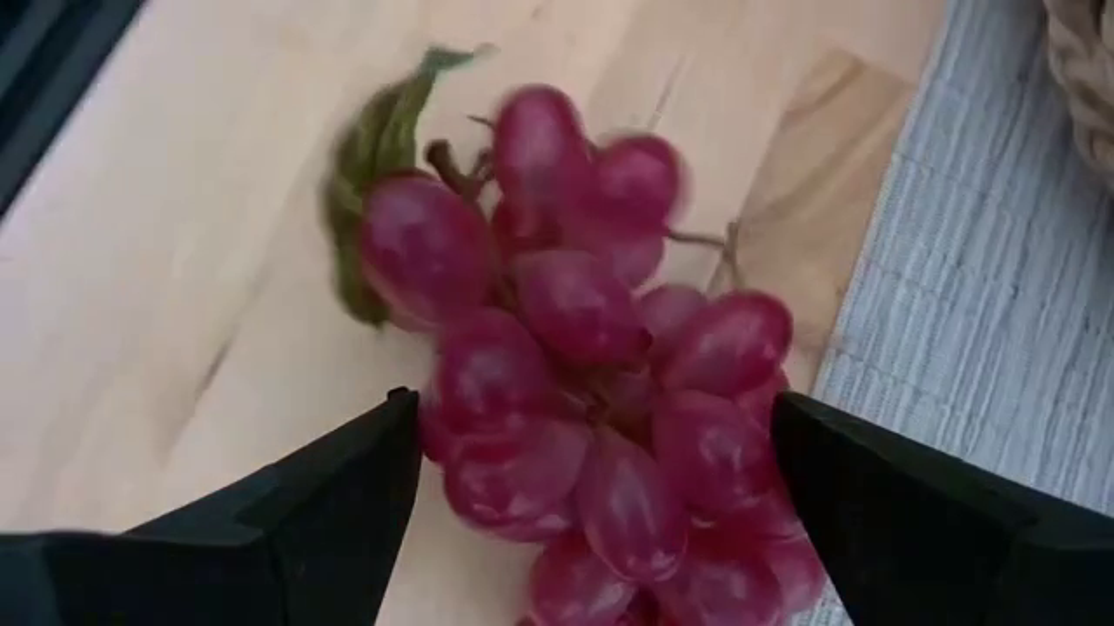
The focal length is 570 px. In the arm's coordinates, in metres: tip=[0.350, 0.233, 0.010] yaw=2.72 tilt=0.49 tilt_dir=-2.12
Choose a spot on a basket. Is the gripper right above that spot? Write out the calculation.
Basket: at (1085, 75)
Going straight down, the gripper lands at: (608, 411)
Error right in the picture ~ 0.120 m
Error up in the picture ~ 0.080 m
Picture right, in the arm's axes = (cos(yaw), sin(yaw)) = (cos(2.72), sin(2.72)) = (-0.912, 0.409)
Picture up, in the arm's axes = (-sin(yaw), cos(yaw)) = (-0.409, -0.912)
Move = error right * picture right + error up * picture up = 0.120 * (-0.912, 0.409) + 0.080 * (-0.409, -0.912) = (-0.142, -0.024) m
Goal = tip + move = (0.350, 0.233) + (-0.142, -0.024) = (0.208, 0.209) m
Length of the move = sqrt((-0.142)**2 + (-0.024)**2) = 0.144 m
Lined up (within 0.02 m)? 0.144 >= 0.02, so no
